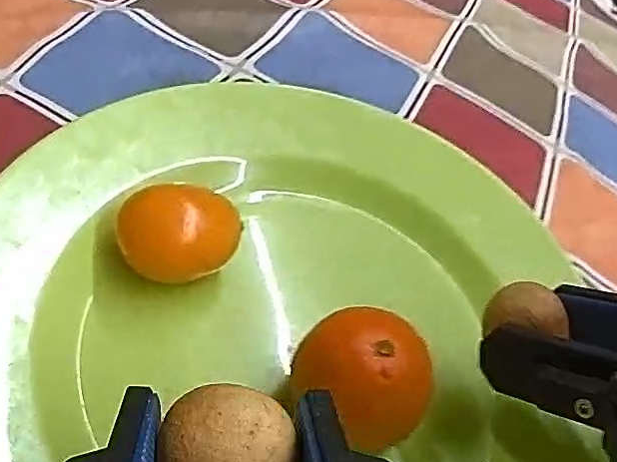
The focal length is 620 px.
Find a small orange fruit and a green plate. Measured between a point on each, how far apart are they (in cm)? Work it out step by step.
Small orange fruit: pixel (178, 232), depth: about 17.5 cm
Green plate: pixel (333, 193), depth: about 22.4 cm
Difference across the image: about 5.6 cm
Depth difference = 22.4 - 17.5 = 4.9 cm
Total distance = sqrt(difference across the image^2 + depth difference^2) = sqrt(5.6^2 + 4.9^2) = 7.4 cm
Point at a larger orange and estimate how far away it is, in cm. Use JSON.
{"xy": [364, 374], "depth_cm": 15.0}
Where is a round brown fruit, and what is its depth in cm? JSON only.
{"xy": [227, 454], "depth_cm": 10.3}
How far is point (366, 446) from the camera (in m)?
0.154
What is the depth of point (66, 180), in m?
0.194
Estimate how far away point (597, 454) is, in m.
0.162
